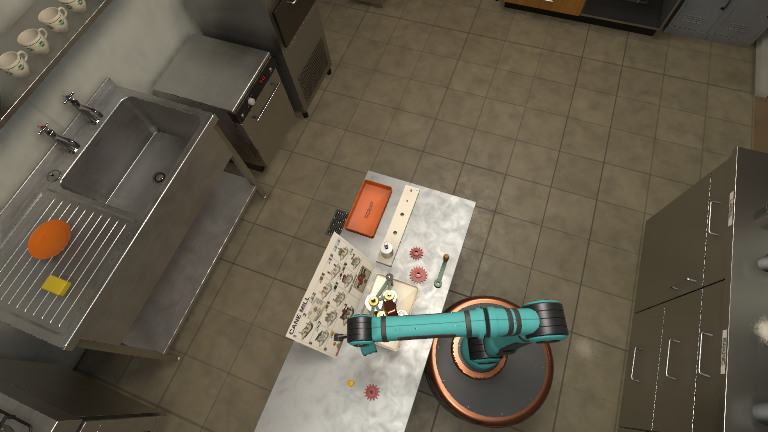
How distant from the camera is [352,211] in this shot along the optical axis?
188.9cm

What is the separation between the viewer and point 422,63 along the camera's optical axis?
10.705ft

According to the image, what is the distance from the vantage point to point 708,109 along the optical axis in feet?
9.593

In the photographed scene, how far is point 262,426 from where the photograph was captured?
61.66 inches

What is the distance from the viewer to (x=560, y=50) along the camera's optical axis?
10.592 ft

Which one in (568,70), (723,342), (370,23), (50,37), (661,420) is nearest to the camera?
(723,342)

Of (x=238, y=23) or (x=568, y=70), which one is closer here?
(x=238, y=23)

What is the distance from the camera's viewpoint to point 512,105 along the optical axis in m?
3.044

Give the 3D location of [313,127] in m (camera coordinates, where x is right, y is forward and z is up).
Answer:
(-0.529, 3.076, 0.664)

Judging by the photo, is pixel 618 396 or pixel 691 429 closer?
pixel 691 429

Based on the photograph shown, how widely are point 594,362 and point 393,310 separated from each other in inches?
62.77

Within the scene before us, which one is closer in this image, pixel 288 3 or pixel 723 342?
pixel 723 342

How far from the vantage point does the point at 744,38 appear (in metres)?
3.057

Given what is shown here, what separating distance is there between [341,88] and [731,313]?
2.708 metres

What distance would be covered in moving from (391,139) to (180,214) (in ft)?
5.023

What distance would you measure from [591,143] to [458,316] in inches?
88.23

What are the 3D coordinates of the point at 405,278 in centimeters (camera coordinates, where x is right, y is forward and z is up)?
(9.3, 176.5, -26.9)

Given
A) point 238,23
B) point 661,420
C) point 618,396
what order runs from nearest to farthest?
point 661,420 → point 618,396 → point 238,23

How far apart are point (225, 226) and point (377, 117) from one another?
134.0 centimetres

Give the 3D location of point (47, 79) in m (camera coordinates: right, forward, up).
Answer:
(-1.515, 1.846, 0.614)

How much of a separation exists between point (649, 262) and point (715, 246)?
566 millimetres

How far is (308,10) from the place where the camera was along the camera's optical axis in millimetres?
2599

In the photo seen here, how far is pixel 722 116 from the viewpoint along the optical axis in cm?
289.4
